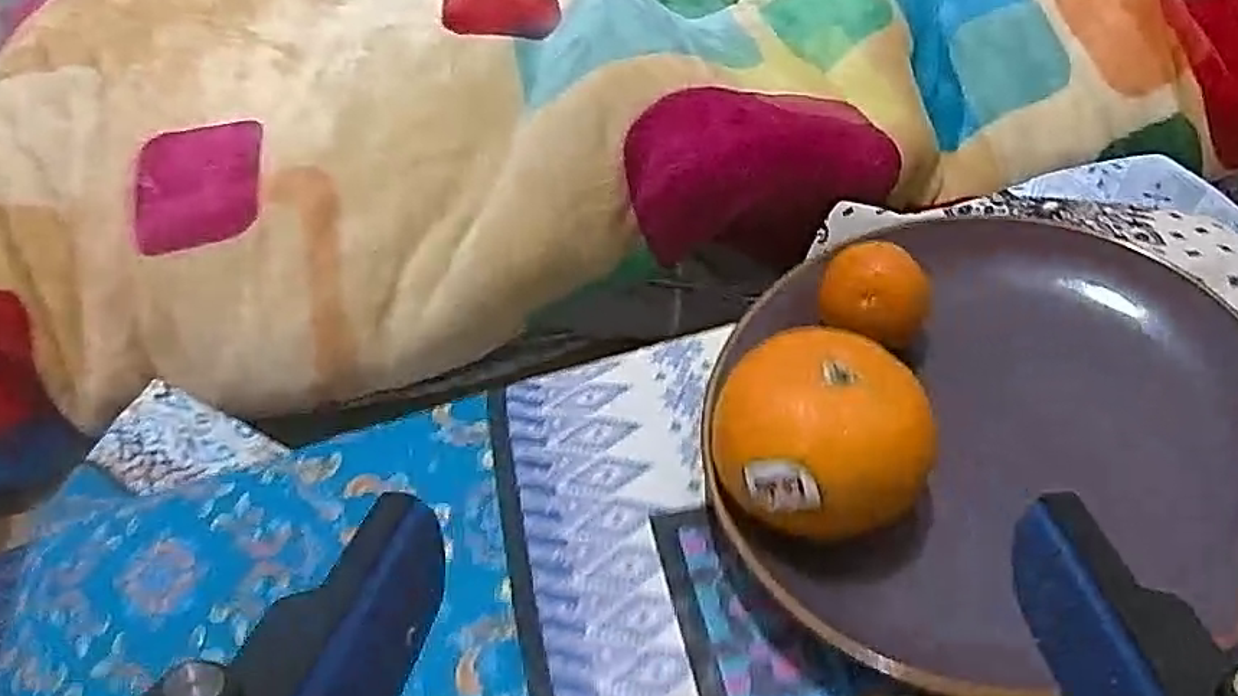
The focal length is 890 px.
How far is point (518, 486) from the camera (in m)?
0.280
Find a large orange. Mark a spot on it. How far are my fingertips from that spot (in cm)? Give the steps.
Where the fingertips would meet: at (729, 503), depth ≈ 13.1 cm
Large orange: at (819, 438), depth ≈ 22.3 cm
Forward = object depth - fingertip depth = 22.3 - 13.1 = 9.2 cm
Right of the fingertips ≈ 2.3 cm
Down from the fingertips ≈ 0.8 cm
Total distance = √(forward² + right² + down²) = √(9.2² + 2.3² + 0.8²) = 9.5 cm
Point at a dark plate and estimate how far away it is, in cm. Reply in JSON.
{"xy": [1068, 360], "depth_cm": 29.8}
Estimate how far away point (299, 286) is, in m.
0.440
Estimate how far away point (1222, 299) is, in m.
0.317
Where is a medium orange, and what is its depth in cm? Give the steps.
Position in the image: (875, 288)
Edge pixels: (825, 270), (929, 308)
Size in the image = √((929 - 825)² + (308 - 270)²) = 111 px
Real size ≈ 3.8 cm
Depth = focal length · real size / size in the image = 890 · 3.8 / 111 = 30.5 cm
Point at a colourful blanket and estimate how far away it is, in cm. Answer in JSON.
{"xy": [307, 139], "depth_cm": 47.6}
